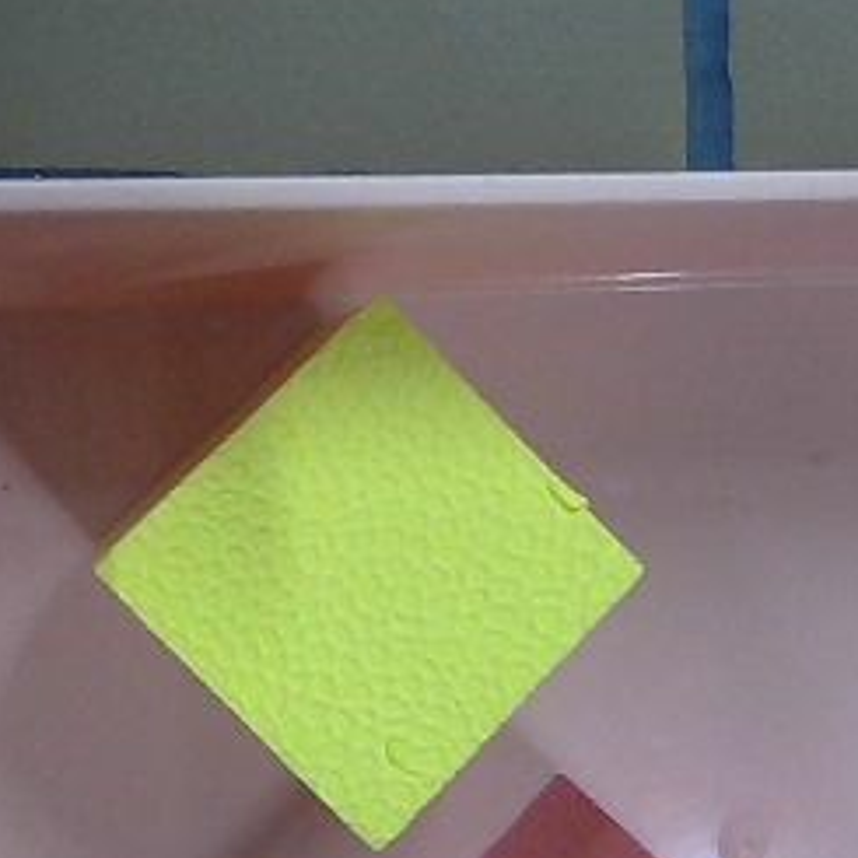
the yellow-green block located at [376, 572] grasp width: 0.06 m
